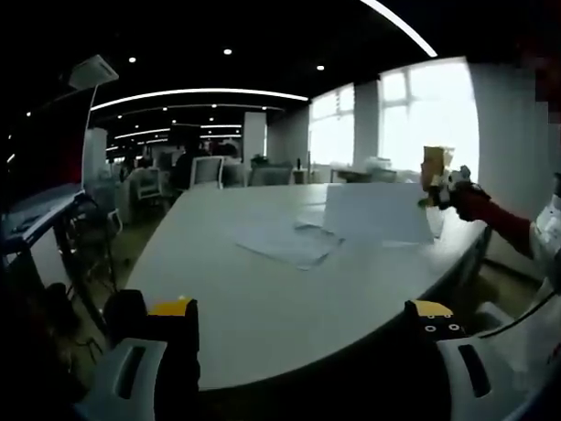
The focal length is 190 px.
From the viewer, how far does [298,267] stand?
307mm

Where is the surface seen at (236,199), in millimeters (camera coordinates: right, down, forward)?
(-196, -47, 843)

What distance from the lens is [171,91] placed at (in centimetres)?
299.6

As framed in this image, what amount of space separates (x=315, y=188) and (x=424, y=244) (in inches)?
34.13

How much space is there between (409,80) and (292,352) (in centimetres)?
338.3

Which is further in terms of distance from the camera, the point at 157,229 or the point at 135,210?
the point at 135,210

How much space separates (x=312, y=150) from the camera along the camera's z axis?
15.496 feet

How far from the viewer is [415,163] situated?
2206mm

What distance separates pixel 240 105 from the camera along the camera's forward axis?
4.953m

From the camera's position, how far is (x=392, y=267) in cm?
28.6

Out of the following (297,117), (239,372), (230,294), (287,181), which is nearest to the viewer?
(239,372)

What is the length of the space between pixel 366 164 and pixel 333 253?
2.736 m

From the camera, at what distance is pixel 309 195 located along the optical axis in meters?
0.960

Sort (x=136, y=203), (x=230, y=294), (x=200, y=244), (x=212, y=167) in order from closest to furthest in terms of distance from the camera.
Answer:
(x=230, y=294), (x=200, y=244), (x=212, y=167), (x=136, y=203)

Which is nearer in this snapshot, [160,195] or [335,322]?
[335,322]

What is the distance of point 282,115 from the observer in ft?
19.598

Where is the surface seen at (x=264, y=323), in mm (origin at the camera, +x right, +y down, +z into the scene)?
(-20, 125, 188)

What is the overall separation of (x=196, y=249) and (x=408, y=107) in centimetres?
317.0

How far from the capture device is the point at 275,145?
6486 millimetres

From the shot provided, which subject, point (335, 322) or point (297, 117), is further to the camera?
point (297, 117)

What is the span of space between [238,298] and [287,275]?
0.088 metres

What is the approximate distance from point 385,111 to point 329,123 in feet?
5.335

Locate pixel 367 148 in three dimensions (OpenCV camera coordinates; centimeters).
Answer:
(152.1, -110.6, 304.4)
